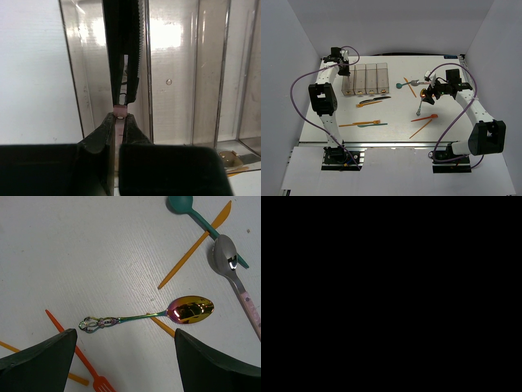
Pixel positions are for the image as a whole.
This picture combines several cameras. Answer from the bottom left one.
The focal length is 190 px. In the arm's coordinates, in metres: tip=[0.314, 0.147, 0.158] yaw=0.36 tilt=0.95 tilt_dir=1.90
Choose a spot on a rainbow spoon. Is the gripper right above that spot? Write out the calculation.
Rainbow spoon: pixel (147, 315)
Where the gripper would land: (124, 329)
Error right in the picture ≈ 0.036 m
Error up in the picture ≈ 0.022 m
Picture right, in the arm's axes = (cos(yaw), sin(yaw)) = (cos(0.36), sin(0.36)) = (0.936, 0.352)
Picture up, in the arm's axes = (-sin(yaw), cos(yaw)) = (-0.352, 0.936)
Move = error right * picture right + error up * picture up = 0.036 * (0.936, 0.352) + 0.022 * (-0.352, 0.936) = (0.026, 0.033) m
New position = tip + move = (0.314, 0.147) + (0.026, 0.033) = (0.340, 0.180) m
Distance to move = sqrt(0.026^2 + 0.033^2) = 0.042 m
Lined up (within 0.02 m)? 0.042 >= 0.02, so no
